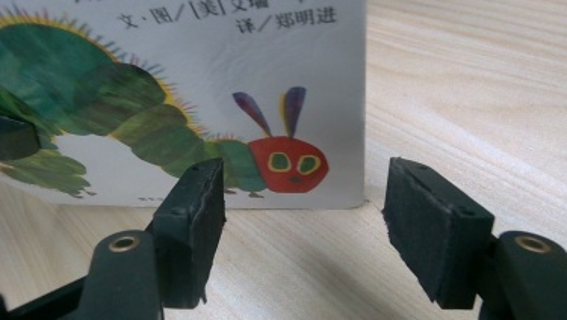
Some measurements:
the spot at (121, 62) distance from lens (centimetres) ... 7
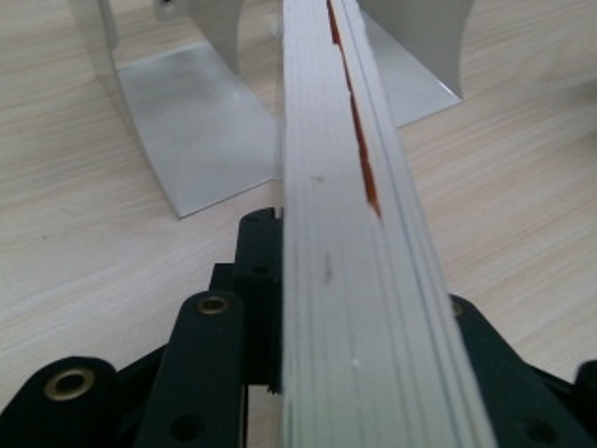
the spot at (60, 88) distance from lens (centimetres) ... 26
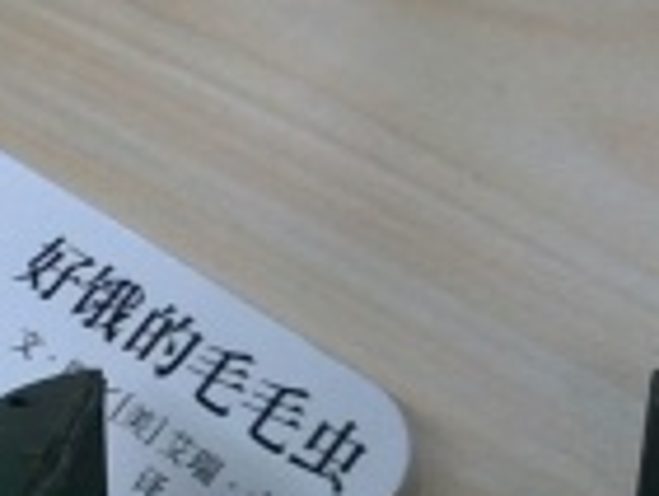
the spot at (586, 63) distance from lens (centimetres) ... 15
